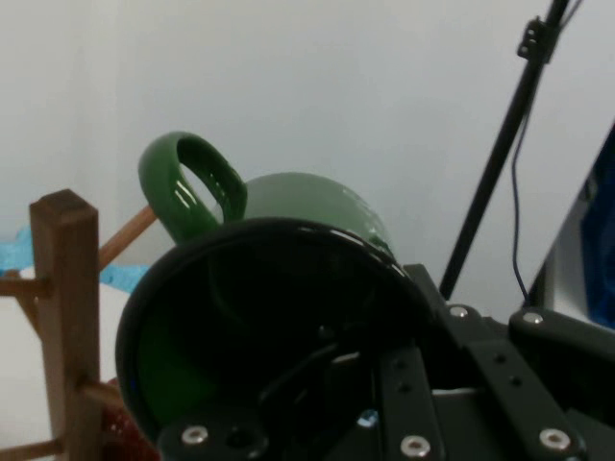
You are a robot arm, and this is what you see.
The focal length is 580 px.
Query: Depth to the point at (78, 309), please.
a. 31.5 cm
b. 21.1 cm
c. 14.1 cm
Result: a. 31.5 cm
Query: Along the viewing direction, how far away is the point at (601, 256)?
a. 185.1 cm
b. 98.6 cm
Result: b. 98.6 cm
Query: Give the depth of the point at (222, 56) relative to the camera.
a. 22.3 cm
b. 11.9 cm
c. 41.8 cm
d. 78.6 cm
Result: d. 78.6 cm
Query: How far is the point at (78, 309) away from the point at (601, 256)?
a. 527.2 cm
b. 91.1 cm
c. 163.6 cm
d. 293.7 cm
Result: b. 91.1 cm
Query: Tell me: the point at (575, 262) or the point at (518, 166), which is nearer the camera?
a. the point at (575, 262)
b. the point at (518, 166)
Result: b. the point at (518, 166)
